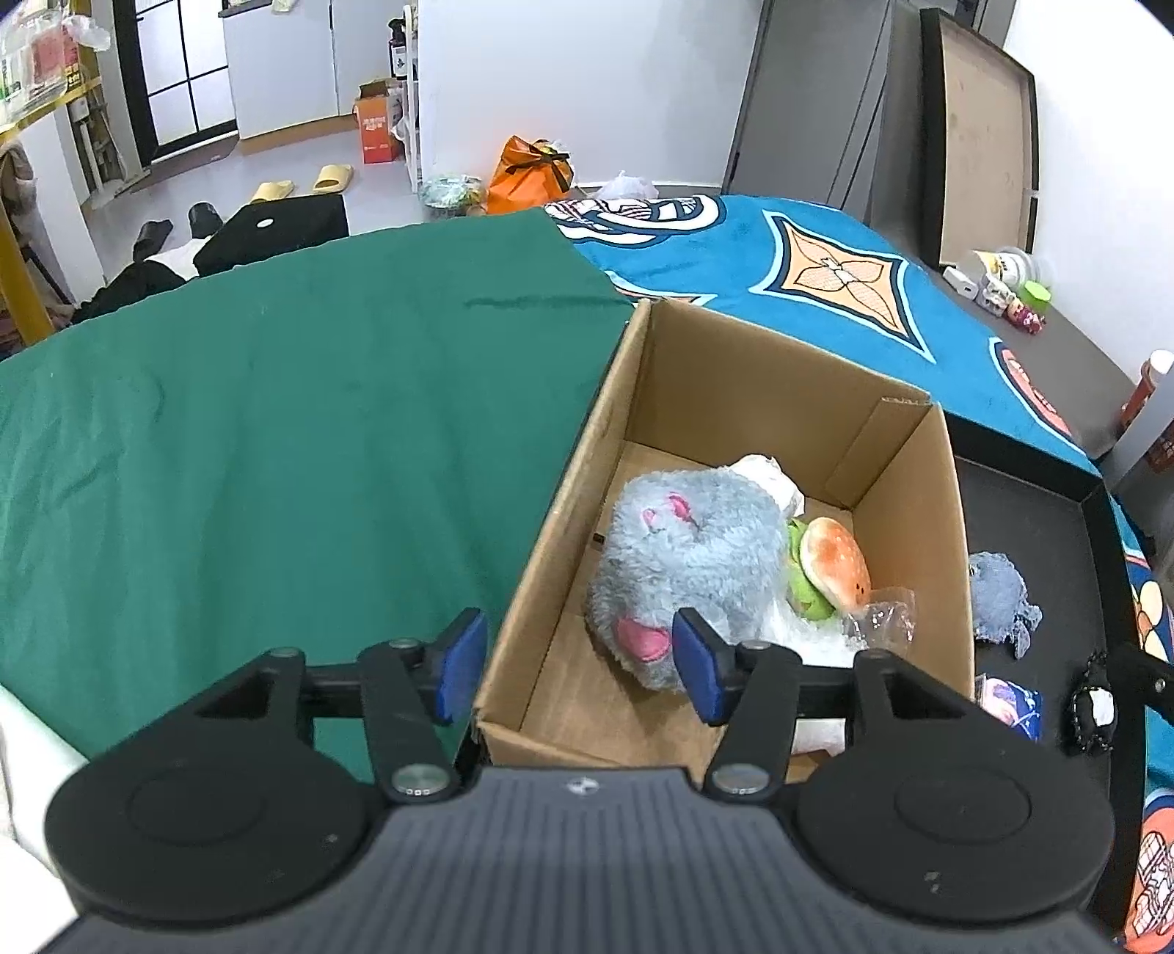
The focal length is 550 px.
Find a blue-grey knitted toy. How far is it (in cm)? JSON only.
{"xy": [690, 538], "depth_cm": 18.9}
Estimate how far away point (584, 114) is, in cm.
120.9
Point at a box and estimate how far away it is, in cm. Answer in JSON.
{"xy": [381, 147], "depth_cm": 154.2}
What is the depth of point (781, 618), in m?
0.190
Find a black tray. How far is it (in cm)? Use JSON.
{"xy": [1033, 508], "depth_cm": 29.7}
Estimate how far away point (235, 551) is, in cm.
25.2
